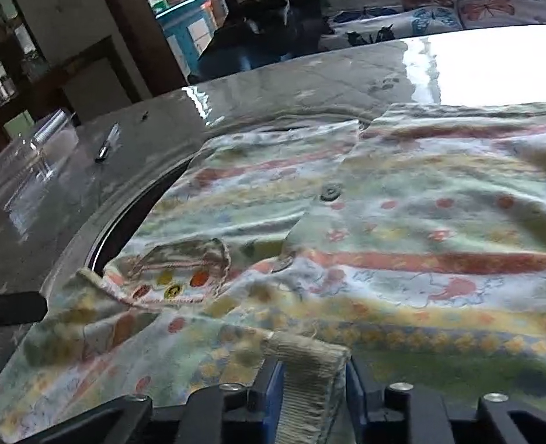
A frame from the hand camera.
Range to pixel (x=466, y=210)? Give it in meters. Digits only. 0.21
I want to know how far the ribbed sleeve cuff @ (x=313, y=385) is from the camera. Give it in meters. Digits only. 0.14
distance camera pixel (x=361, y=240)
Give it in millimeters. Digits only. 229
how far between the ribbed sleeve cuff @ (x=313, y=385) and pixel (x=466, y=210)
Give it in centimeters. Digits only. 13
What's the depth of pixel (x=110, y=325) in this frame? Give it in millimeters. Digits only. 228
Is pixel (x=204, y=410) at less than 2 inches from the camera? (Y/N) N.
